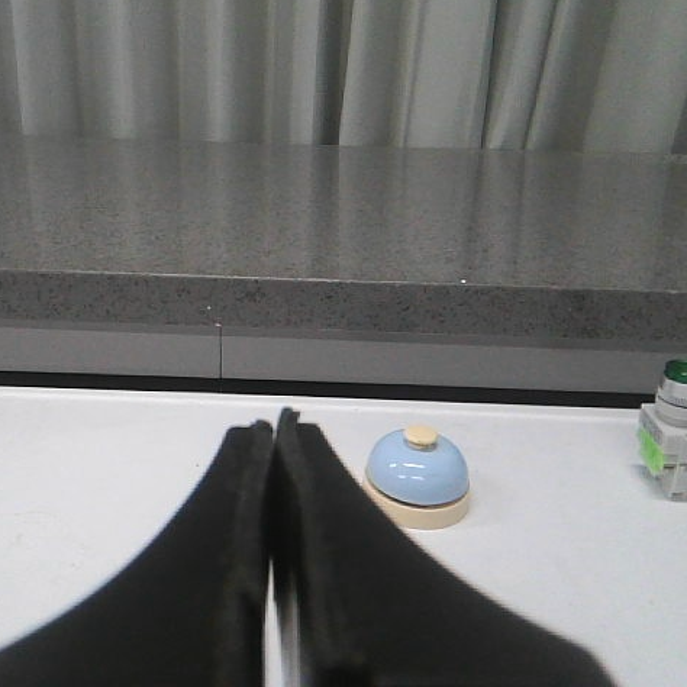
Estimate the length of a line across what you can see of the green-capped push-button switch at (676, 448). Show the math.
Physical size ≈ 8.8 cm
Opposite edges: (676, 360), (676, 500)
Apparent size = 500 − 360 = 140 px
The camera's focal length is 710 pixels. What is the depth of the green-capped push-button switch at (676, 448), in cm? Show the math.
Depth = focal length × physical size / apparent size = 710 × 8.8 / 140 = 44.6 cm
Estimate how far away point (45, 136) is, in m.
1.09
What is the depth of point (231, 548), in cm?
8.0
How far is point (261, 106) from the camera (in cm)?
109.6
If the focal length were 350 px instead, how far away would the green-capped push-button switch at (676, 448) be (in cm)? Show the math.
Depth = focal length × physical size / apparent size = 350 × 8.8 / 140 = 22.0 cm
